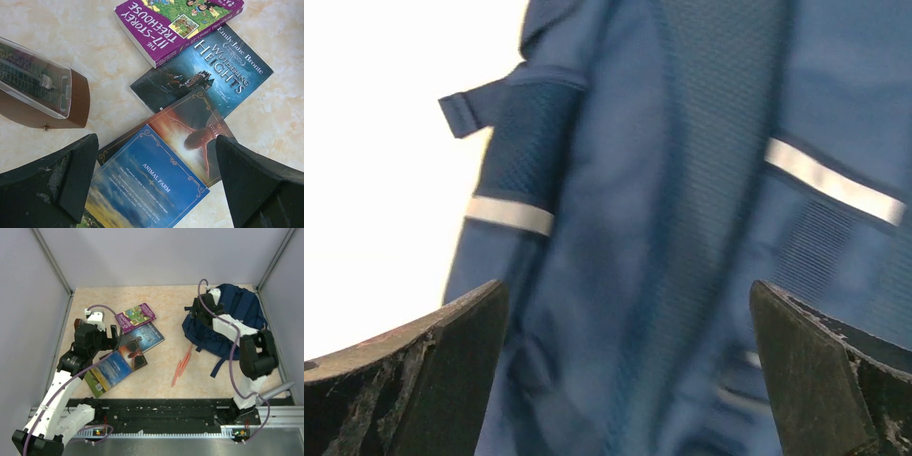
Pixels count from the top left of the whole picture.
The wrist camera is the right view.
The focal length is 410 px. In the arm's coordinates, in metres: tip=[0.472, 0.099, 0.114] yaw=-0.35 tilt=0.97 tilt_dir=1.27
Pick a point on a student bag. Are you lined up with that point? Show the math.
Student bag: pixel (693, 190)
Where the gripper would land if lowered straight down: (634, 285)
Offset right in the picture ≈ 0.025 m
Offset up in the picture ≈ 0.041 m
Picture right, in the arm's axes = (cos(yaw), sin(yaw)) = (cos(-0.35), sin(-0.35)) = (0.939, -0.343)
Picture up, in the arm's axes = (-sin(yaw), cos(yaw)) = (0.343, 0.939)
Move = offset right × picture right + offset up × picture up = 0.025 × (0.939, -0.343) + 0.041 × (0.343, 0.939) = (0.038, 0.030) m
New position = tip + move = (0.472, 0.099) + (0.038, 0.030) = (0.510, 0.129) m
Distance to move = √(0.038² + 0.030²) = 0.048 m
Lined up (within 0.02 m)? 0.048 ≥ 0.02, so no
